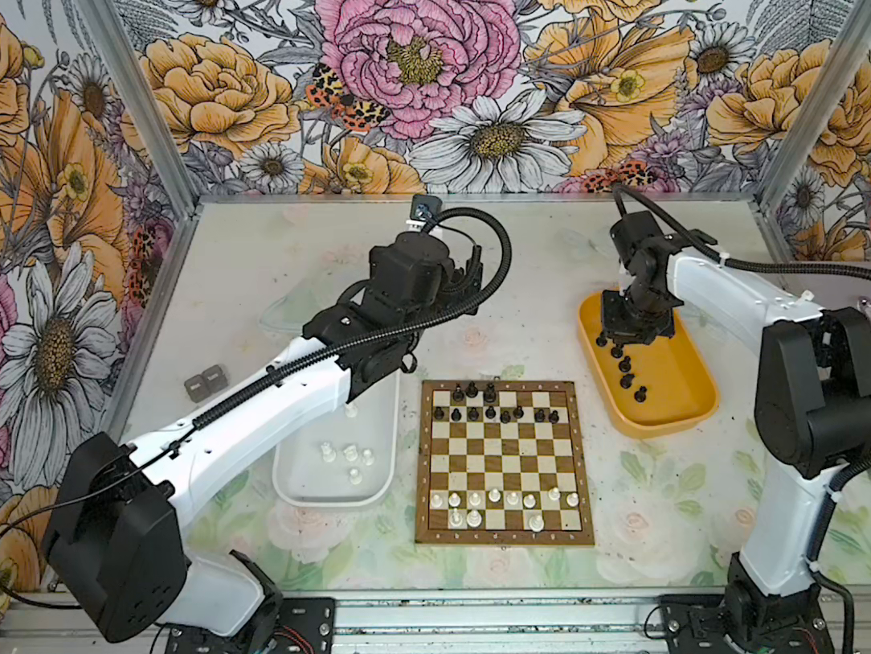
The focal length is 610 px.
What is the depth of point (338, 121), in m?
1.15
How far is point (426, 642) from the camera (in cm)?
74.6
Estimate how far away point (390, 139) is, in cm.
117.7
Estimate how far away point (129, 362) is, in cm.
105.9
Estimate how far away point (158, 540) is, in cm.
41.1
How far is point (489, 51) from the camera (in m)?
1.04
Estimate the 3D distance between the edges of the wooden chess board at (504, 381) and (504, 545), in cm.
23.5
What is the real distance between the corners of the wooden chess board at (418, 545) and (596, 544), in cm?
23.8
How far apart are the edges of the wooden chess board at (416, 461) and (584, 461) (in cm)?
24.1
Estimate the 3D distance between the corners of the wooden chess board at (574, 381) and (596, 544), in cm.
23.5
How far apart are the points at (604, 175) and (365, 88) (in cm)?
51.3
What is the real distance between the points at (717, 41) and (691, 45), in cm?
4.3
